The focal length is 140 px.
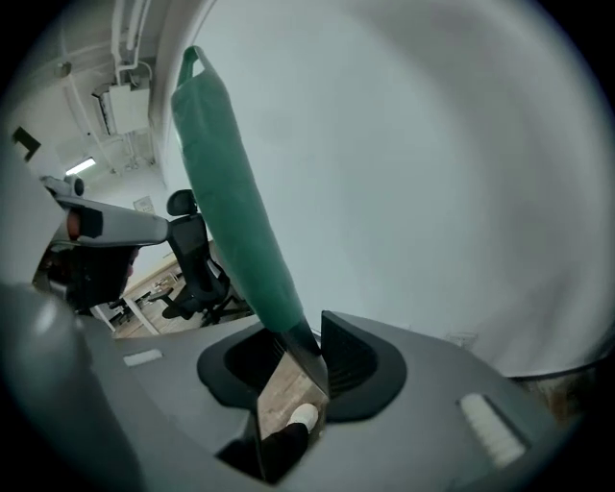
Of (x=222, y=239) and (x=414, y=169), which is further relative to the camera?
(x=414, y=169)

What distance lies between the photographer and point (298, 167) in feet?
1.239

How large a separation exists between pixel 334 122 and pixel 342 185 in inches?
5.76

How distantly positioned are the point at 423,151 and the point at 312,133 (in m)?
0.247

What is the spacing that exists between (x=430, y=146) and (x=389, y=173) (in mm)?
94

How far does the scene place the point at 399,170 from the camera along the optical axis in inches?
9.52

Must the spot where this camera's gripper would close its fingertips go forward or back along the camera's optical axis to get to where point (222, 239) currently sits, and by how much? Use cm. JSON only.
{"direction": "back", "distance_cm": 5.6}

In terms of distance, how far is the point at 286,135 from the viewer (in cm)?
34.7

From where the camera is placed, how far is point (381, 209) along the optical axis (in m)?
0.305

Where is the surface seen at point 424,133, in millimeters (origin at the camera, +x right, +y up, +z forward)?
(211, 201, 181)

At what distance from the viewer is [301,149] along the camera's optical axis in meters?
0.345

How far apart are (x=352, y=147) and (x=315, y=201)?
16.8cm

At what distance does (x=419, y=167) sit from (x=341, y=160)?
164mm

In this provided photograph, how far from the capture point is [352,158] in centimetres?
28.2

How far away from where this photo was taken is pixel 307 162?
1.158 ft

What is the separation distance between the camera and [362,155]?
266mm

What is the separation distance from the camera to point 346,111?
237 millimetres

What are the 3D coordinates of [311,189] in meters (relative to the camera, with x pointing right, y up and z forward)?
(0.012, 0.149, 0.384)

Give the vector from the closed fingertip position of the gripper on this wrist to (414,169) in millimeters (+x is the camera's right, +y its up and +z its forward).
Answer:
(213, 197, 118)

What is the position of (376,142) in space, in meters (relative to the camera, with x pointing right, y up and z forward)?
(0.136, 0.201, 0.238)

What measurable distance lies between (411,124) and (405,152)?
54 millimetres
